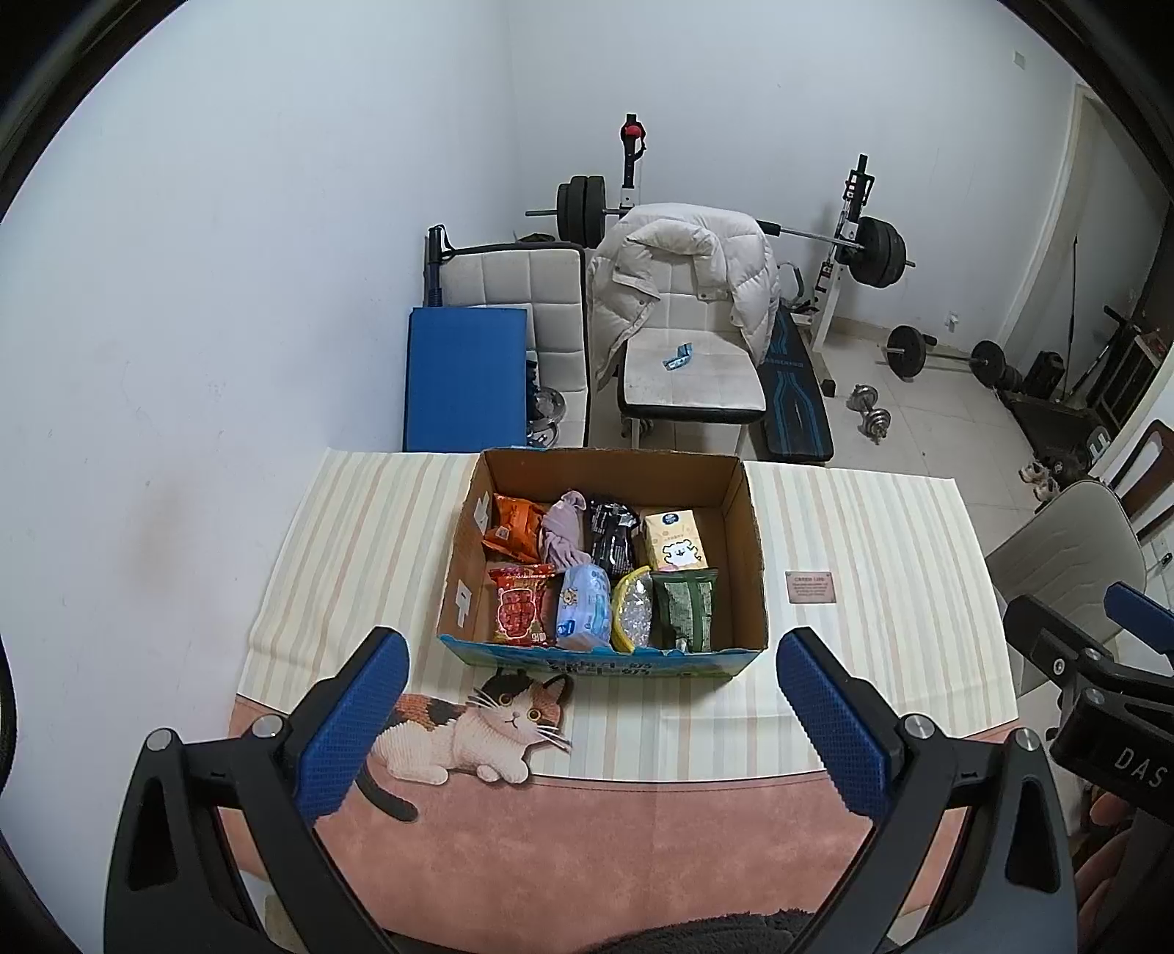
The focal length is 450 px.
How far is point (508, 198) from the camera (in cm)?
153.4
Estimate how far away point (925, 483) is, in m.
0.664
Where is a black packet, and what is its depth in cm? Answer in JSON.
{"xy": [611, 536], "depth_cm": 58.5}
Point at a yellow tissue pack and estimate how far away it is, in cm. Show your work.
Location: (676, 541)
Edges: (646, 544), (699, 538)
Size in pixels = sqrt((699 - 646)^2 + (544 - 538)^2) = 53 px
Physical size ≈ 6.8 cm
Distance from the camera = focal length * physical size / size in pixels = 450 * 6.8 / 53 = 57.7 cm
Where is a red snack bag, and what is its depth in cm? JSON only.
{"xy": [522, 604], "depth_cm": 51.5}
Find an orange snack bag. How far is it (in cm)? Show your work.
Location: (512, 527)
Edges: (511, 557), (526, 499)
Size in pixels = sqrt((526 - 511)^2 + (557 - 499)^2) = 60 px
Physical size ≈ 7.8 cm
Distance from the camera = focal length * physical size / size in pixels = 450 * 7.8 / 60 = 58.5 cm
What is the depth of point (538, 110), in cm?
140.5
